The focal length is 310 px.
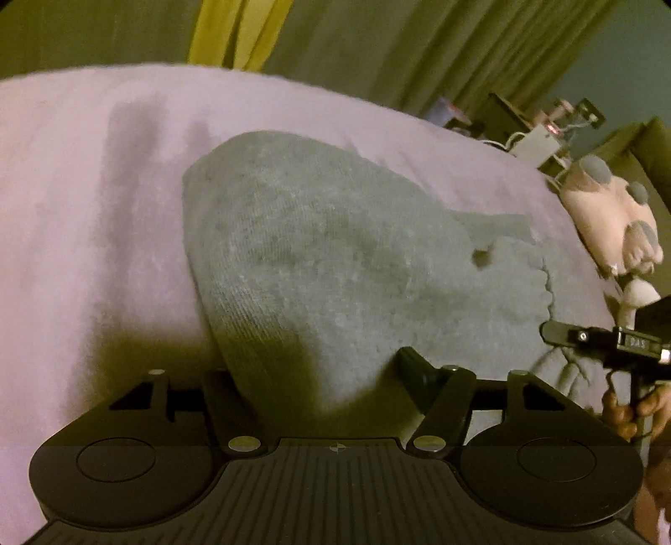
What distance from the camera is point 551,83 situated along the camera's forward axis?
1.12 m

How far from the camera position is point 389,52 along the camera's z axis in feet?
2.88

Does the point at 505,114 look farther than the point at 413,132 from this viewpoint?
Yes

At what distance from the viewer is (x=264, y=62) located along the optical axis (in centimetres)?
79.1

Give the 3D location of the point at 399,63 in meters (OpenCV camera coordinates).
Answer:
(0.222, -0.749, 0.932)

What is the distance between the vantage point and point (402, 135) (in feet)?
1.15

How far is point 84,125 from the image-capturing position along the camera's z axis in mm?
156

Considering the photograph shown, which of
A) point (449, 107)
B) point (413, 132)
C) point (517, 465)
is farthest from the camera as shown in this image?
point (449, 107)

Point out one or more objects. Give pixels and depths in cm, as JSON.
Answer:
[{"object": "pale pink plush bed cover", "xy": [84, 210], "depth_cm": 13.6}]

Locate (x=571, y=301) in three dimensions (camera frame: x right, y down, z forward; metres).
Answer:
(0.342, 0.039, 0.369)

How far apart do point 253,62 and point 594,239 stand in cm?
102.5

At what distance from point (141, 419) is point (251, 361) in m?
0.06

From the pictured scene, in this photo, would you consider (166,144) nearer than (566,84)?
Yes

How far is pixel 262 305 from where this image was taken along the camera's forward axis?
0.415 feet

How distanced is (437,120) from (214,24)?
0.82 m

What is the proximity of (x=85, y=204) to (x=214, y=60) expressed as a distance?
0.84 m

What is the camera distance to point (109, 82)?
0.18m

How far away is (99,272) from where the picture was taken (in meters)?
0.13
